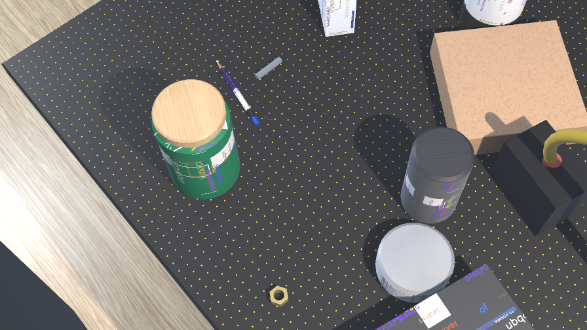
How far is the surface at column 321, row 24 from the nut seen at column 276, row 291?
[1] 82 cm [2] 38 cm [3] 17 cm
2
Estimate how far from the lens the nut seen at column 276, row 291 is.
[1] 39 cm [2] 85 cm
2
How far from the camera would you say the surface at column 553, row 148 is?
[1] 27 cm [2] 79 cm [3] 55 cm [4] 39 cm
2
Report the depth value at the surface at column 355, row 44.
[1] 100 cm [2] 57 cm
1
